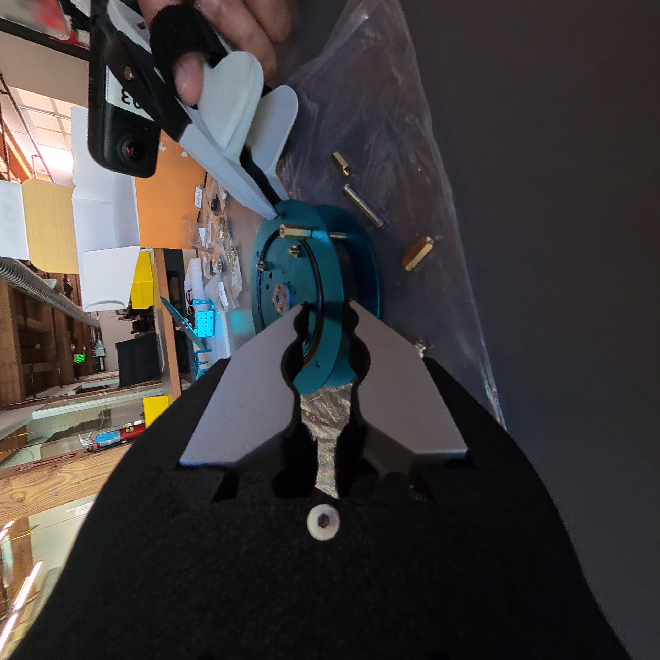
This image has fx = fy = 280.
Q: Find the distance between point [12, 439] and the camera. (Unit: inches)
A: 154.1 inches
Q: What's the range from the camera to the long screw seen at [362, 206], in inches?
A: 5.7 inches
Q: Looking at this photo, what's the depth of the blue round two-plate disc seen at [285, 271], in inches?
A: 6.9 inches
